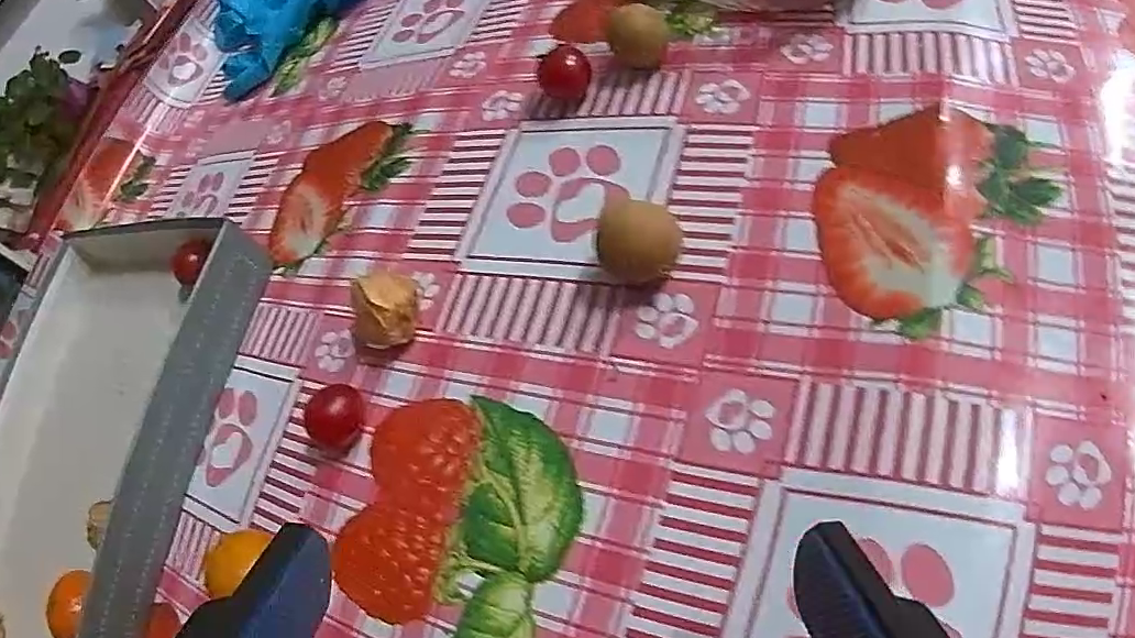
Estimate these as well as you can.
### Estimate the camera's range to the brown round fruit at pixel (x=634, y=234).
195 millimetres.

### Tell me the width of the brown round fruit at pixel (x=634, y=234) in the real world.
26 millimetres.

